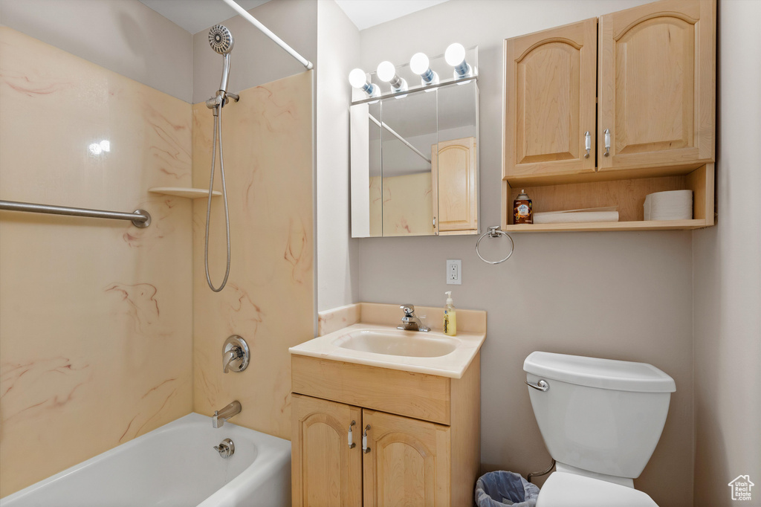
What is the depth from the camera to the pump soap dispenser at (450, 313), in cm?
152.0
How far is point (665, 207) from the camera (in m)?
1.164
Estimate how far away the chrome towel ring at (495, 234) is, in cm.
154.4
